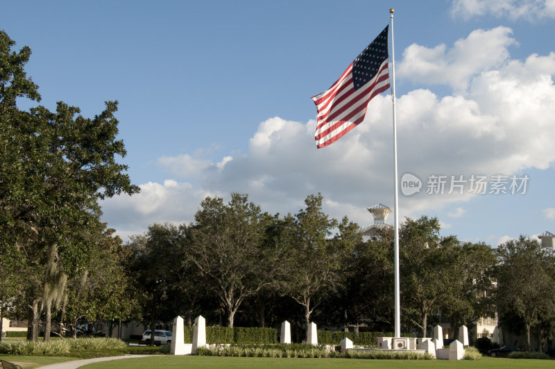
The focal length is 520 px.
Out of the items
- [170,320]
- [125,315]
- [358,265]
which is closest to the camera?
[125,315]

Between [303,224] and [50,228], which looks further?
[303,224]

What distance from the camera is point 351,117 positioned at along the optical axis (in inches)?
938

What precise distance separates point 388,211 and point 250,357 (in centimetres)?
5375

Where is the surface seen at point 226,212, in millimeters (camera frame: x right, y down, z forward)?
(-4120, 2298, 41875)

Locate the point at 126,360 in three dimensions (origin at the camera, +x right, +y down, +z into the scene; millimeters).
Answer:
(-6805, 7916, 23375)

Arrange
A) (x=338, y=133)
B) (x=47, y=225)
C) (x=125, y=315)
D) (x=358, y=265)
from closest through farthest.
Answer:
1. (x=47, y=225)
2. (x=338, y=133)
3. (x=125, y=315)
4. (x=358, y=265)

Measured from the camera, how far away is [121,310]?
40188mm

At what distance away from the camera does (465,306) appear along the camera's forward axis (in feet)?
148

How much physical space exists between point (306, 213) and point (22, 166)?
29.1 meters

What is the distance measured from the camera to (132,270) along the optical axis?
45000 millimetres

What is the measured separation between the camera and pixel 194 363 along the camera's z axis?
69.8 ft

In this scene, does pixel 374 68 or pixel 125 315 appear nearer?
pixel 374 68

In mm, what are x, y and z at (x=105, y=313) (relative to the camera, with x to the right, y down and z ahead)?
(-12786, 9570, 38438)

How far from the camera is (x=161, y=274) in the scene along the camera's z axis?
147 ft

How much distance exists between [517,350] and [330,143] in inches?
1605

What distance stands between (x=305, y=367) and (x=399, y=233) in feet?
97.0

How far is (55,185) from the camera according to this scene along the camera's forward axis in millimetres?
20953

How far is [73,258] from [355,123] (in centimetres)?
1337

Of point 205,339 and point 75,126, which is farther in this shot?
point 205,339

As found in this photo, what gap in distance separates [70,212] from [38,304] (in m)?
18.1

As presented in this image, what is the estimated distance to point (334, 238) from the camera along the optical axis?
46.0 m

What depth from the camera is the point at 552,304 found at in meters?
47.0
